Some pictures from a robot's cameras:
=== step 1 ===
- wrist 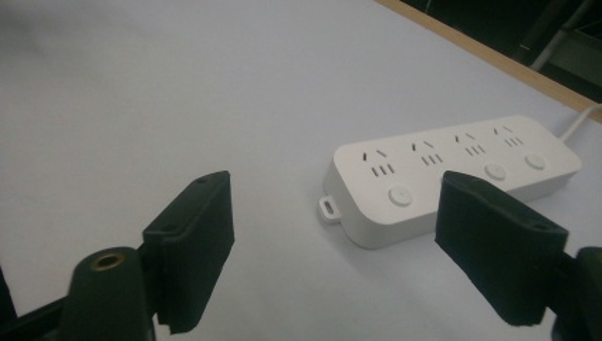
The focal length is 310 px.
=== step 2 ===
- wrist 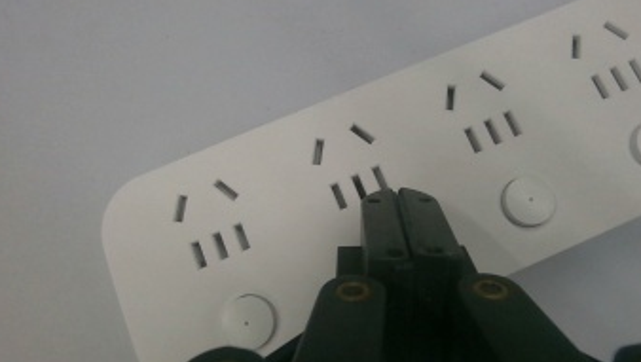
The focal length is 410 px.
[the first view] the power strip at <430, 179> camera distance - 20.9 centimetres
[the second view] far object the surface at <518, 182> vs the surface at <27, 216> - the surface at <27, 216>
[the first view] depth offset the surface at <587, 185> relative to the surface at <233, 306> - 10.8 centimetres
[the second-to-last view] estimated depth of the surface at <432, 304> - 18.6 centimetres
